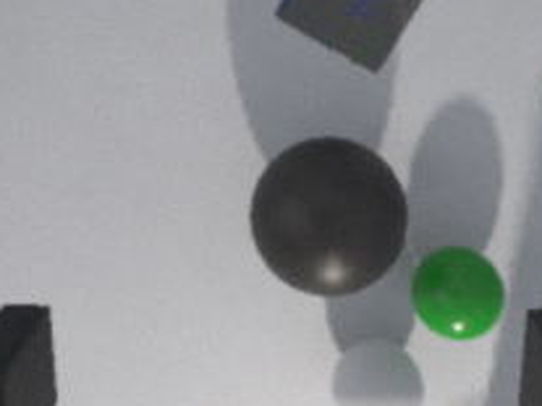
- Euclidean the ball at pixel (x=328, y=216)–the surface at (x=176, y=354): 14 centimeters
- range to the ball at pixel (x=328, y=216): 27 centimeters
- the surface at (x=375, y=226)–the surface at (x=64, y=147) distance: 15 centimeters
